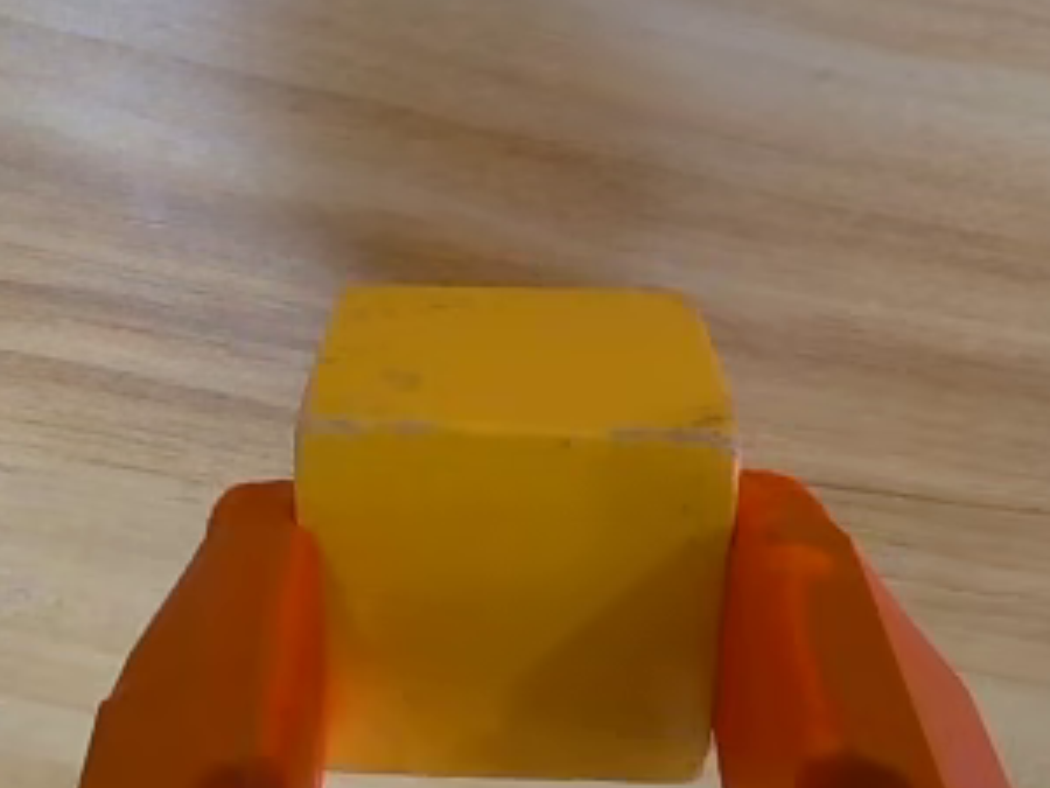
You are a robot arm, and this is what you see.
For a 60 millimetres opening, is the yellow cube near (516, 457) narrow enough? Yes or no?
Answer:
Yes
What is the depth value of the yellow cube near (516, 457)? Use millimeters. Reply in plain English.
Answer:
Looks like 124 millimetres.
